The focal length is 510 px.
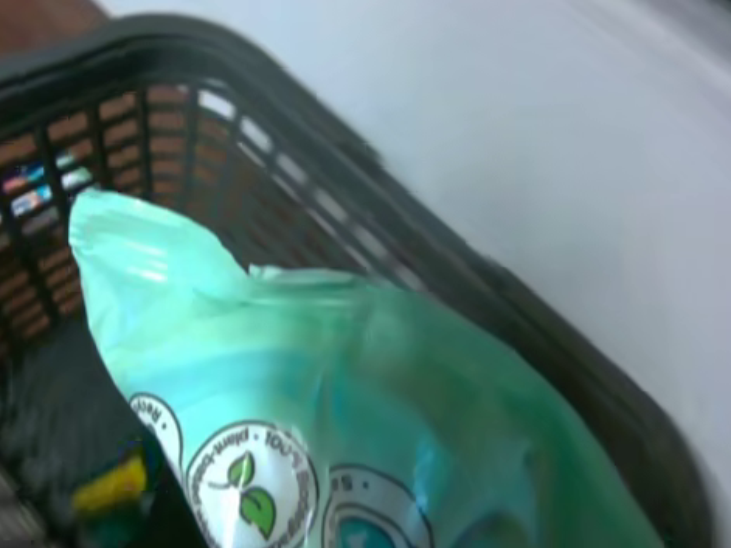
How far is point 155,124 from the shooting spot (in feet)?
1.102

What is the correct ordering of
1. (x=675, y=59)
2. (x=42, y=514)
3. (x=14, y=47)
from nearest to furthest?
(x=675, y=59)
(x=42, y=514)
(x=14, y=47)

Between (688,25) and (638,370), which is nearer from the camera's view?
(688,25)

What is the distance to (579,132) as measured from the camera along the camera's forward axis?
14.37 inches

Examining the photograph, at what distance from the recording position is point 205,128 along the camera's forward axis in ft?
1.151

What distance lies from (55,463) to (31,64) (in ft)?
0.969

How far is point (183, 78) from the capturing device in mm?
317

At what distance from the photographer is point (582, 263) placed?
0.419 m

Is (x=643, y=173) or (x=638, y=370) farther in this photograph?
(x=638, y=370)

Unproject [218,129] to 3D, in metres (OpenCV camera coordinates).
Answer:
(-0.106, -0.104, 0.351)

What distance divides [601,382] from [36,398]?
0.411 metres

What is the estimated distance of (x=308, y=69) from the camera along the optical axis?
1.614 ft

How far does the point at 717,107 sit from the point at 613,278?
141 millimetres

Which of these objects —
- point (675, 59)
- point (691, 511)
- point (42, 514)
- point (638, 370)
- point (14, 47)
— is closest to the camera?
point (691, 511)

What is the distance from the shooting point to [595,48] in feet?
1.097

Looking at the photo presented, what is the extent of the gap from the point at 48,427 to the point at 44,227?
171 mm

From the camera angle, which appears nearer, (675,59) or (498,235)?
(675,59)

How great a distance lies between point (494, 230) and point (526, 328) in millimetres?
179

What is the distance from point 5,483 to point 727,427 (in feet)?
1.792

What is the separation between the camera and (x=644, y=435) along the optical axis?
0.283 metres

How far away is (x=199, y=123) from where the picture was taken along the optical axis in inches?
13.72

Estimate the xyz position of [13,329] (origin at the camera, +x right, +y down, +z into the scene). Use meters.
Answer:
(-0.273, 0.043, 0.362)

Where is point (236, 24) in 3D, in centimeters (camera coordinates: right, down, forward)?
(-13.9, -26.9, 52.7)
